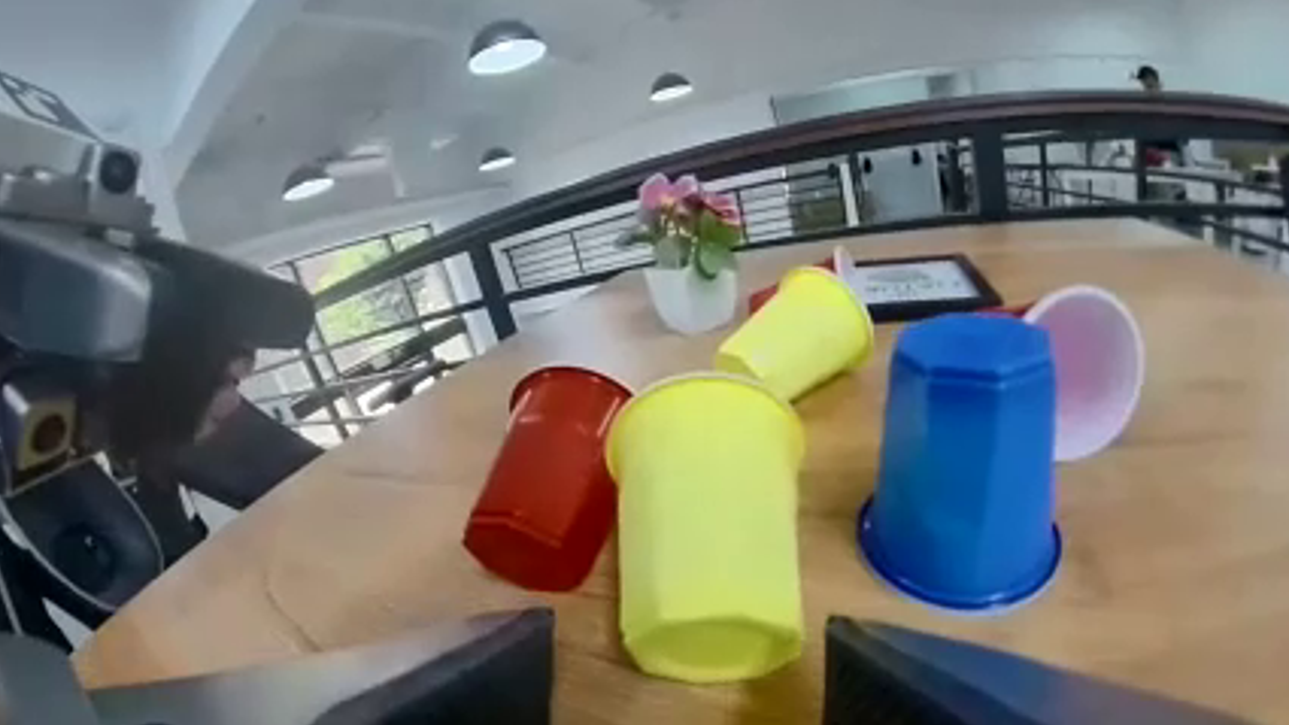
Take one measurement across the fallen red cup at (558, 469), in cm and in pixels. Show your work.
Real span ≈ 9.2 cm
Edges: (519, 583), (594, 371)
Span in the image = √((594 - 519)² + (583 - 371)²) = 225 px
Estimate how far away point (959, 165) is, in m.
4.460
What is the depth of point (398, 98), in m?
4.000
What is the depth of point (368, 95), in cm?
364.0
